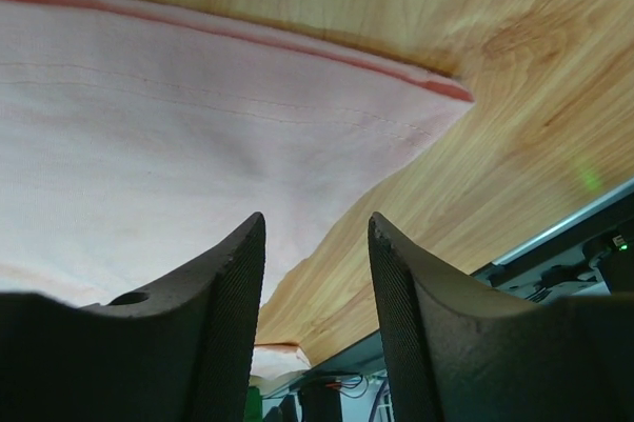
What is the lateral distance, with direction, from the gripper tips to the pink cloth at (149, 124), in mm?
Close to 52mm left.

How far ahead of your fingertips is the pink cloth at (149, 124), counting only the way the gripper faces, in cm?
Around 1.0cm to go.

